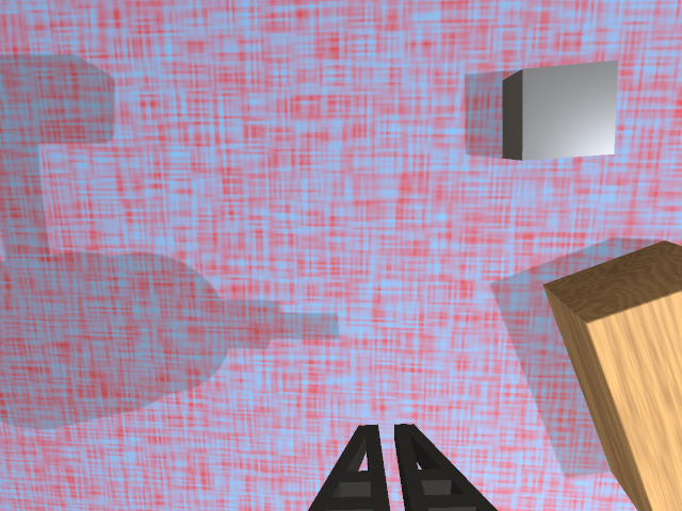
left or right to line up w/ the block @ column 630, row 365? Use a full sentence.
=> To center on the block @ column 630, row 365, the arm must translate right.
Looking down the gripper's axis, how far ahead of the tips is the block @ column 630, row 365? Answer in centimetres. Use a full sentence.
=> Along the tool axis, the block @ column 630, row 365 sits beyond the tool tip by 4.2 cm.
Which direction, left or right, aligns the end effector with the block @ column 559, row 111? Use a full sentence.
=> From the hand's current position, the block @ column 559, row 111 is to the right.
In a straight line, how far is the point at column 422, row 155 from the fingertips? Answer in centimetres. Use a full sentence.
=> The straight-line distance between the gripper tips and the point at column 422, row 155 is 11.9 cm.
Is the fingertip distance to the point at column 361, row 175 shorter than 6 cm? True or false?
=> False.
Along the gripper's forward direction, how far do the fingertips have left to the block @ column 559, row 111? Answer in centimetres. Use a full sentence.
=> The fingertips would draw even with the block @ column 559, row 111 after a forward move of 6.9 cm.
